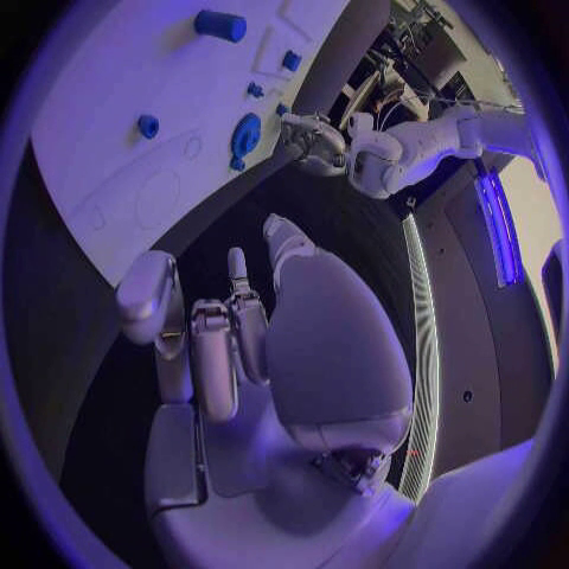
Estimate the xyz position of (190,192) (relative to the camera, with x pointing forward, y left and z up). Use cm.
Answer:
(18.7, 12.4, 10.2)

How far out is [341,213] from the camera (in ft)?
4.027

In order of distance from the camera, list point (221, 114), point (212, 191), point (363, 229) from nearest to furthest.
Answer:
point (221, 114) → point (212, 191) → point (363, 229)

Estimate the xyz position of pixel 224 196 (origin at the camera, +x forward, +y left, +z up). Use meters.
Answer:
(0.298, 0.113, 0.145)

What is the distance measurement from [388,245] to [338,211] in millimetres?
701

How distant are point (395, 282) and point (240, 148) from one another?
1.516m

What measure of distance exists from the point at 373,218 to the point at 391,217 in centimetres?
66.0

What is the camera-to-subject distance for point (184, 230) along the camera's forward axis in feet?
0.774

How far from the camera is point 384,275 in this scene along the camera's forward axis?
1184 millimetres

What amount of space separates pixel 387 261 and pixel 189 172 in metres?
1.591

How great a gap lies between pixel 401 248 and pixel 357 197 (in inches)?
29.51

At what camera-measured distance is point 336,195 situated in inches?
51.42

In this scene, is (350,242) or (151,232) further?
(350,242)

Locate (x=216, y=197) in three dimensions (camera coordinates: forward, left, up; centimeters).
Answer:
(27.2, 12.0, 13.2)

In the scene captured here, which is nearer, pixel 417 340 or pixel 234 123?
pixel 234 123

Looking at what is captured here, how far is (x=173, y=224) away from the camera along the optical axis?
0.622 ft

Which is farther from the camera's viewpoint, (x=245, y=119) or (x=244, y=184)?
(x=244, y=184)

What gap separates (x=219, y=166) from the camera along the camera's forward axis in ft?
0.691

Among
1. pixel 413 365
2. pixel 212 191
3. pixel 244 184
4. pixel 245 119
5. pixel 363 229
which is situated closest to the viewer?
pixel 245 119

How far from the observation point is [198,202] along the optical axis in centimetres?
21.9

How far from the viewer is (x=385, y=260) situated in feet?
4.217

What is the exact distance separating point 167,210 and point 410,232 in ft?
8.692

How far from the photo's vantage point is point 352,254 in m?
1.089
